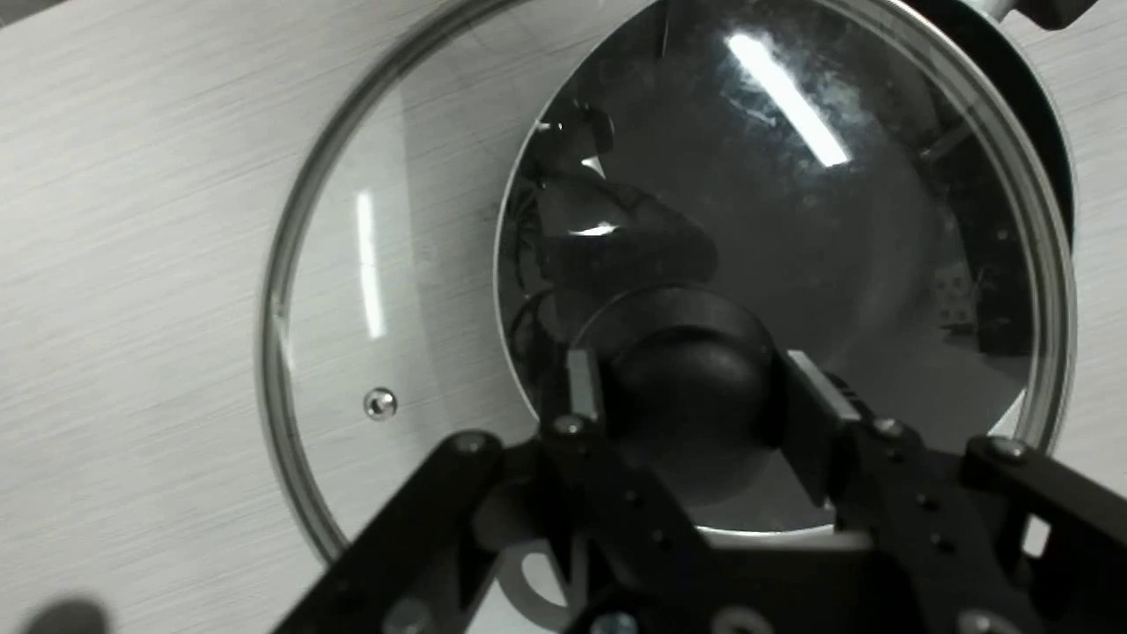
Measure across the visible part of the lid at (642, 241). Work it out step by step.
Actual size ≈ 24.2 cm
Opposite edges: (265, 299), (1047, 180)
Apparent size = √((1047 − 265)² + (299 − 180)²) = 791 px
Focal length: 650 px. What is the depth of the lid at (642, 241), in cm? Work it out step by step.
Depth = focal length × actual size ÷ apparent size = 650 × 24.2 ÷ 791 = 19.9 cm
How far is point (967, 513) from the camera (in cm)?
9.6
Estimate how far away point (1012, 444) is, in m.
0.119
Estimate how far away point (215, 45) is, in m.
0.342
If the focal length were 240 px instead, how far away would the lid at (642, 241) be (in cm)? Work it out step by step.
Depth = focal length × actual size ÷ apparent size = 240 × 24.2 ÷ 791 = 7.3 cm
